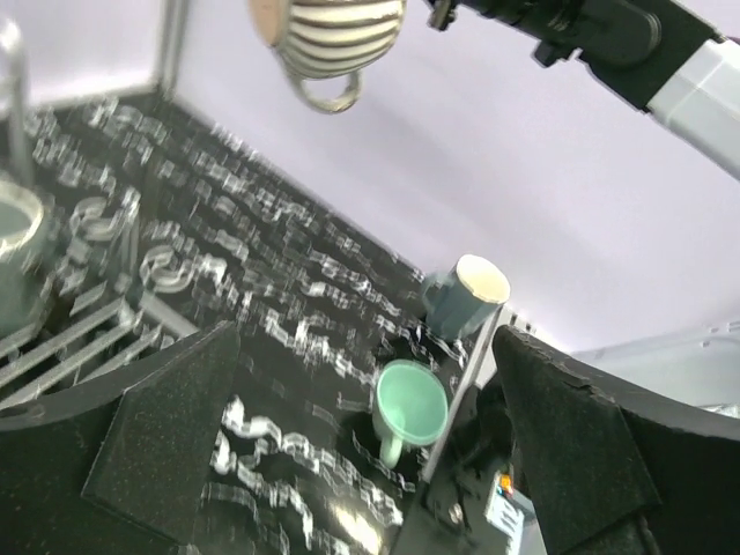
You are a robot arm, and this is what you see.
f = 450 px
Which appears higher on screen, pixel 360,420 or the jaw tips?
the jaw tips
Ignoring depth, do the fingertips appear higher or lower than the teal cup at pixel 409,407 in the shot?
higher
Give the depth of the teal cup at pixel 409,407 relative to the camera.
525mm
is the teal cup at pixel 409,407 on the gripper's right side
yes
